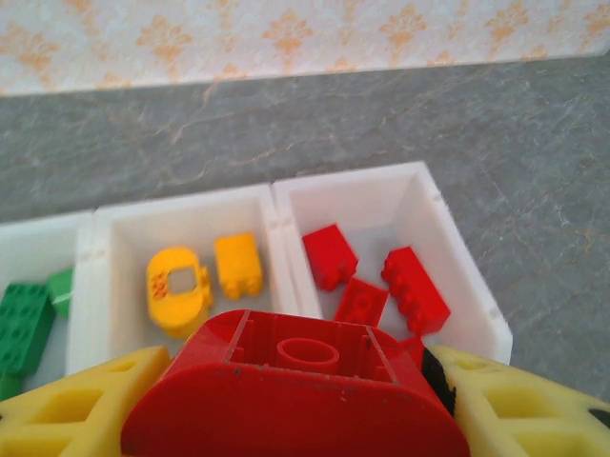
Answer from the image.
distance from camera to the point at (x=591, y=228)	36.2 centimetres.
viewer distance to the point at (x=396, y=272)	29.3 centimetres.
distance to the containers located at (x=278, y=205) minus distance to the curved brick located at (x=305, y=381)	20.3 centimetres.
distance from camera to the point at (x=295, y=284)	23.2 centimetres.
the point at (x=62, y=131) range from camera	39.1 centimetres.
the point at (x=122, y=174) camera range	36.6 centimetres.
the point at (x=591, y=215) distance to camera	37.1 centimetres.
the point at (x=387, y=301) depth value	30.1 centimetres.
